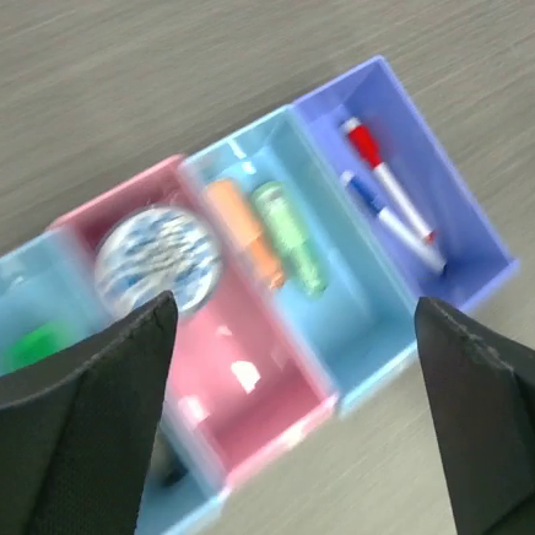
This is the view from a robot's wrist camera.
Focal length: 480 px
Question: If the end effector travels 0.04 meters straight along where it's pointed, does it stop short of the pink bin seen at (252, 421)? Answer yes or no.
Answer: No.

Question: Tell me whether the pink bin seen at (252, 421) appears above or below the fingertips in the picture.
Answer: Below.

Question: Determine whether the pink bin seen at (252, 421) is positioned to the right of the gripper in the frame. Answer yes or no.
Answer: No.

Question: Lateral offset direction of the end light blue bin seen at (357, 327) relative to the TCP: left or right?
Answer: Right.

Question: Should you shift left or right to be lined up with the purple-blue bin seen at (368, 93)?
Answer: Right.

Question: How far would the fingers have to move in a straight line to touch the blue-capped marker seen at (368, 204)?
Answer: About 22.5 centimeters.

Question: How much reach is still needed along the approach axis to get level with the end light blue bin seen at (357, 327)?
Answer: About 9.7 centimeters.

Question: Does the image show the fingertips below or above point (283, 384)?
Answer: Above.

